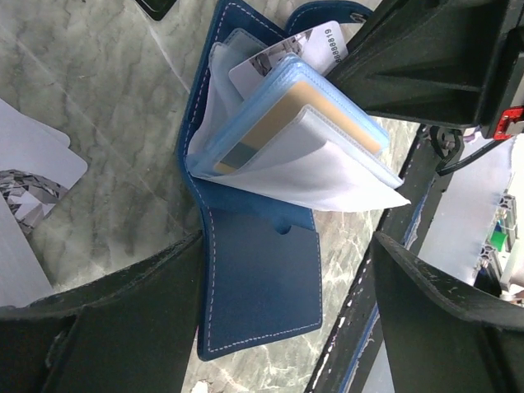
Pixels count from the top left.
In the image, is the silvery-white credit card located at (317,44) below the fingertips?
No.
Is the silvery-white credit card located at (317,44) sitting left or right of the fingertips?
right
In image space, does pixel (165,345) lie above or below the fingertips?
Pixel (165,345) appears below the fingertips in the photo.
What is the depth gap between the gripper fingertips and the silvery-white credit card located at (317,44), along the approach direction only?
The silvery-white credit card located at (317,44): 7.2 centimetres.
